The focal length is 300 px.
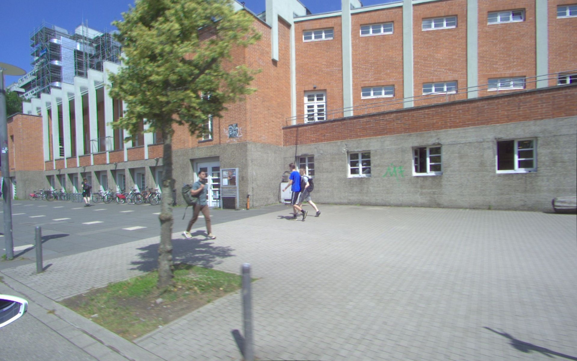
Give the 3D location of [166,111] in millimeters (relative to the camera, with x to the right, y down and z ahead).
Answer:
(-1536, -901, 3704)

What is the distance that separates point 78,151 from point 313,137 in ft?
84.4

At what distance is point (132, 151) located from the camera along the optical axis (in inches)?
918

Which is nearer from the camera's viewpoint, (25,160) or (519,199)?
(519,199)

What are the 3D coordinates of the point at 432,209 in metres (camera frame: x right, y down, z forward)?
(5.62, 0.89, 11.57)

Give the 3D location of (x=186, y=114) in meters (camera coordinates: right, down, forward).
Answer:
(-1.44, -0.97, 4.17)

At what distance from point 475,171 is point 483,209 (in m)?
1.42

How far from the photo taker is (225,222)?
388 inches

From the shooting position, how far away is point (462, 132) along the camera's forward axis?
11513 millimetres

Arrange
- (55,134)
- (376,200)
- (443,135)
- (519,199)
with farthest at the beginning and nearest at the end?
(55,134) → (376,200) → (443,135) → (519,199)

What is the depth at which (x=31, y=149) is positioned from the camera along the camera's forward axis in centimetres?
3266

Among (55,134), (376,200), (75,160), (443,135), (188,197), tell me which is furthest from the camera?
(55,134)

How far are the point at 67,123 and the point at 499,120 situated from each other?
36397 millimetres

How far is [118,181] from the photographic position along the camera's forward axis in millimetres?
25634

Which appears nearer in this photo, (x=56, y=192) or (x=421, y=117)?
(x=421, y=117)

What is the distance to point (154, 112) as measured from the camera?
154 inches

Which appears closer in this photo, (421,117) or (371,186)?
(421,117)

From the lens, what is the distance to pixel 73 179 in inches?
1206

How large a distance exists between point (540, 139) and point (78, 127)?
1373 inches

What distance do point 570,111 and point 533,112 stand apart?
0.94 m

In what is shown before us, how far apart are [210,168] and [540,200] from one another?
14143 millimetres

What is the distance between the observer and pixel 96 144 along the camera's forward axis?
89.0 feet

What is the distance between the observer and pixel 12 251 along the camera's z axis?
20.2 feet
